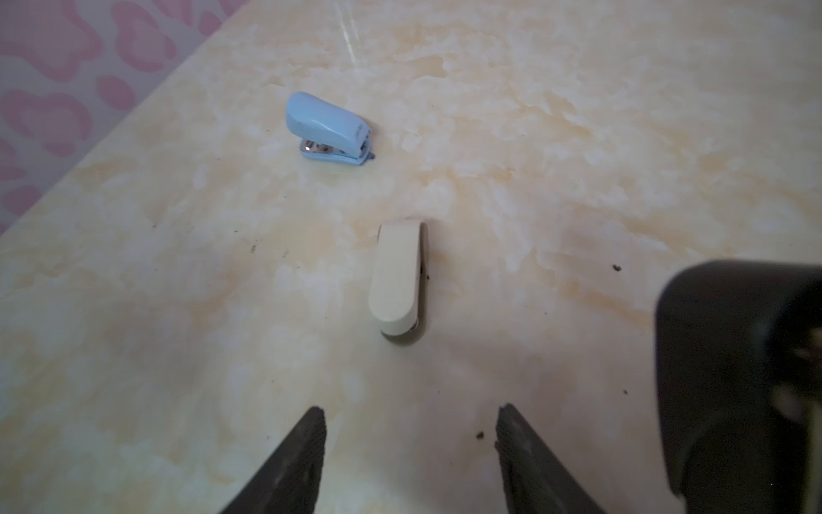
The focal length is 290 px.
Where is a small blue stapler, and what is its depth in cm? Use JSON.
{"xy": [332, 131], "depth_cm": 19.8}
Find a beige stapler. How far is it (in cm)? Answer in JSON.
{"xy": [395, 295], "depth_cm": 13.5}
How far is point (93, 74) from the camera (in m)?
0.323
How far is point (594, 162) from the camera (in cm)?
19.1
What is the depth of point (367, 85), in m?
0.255
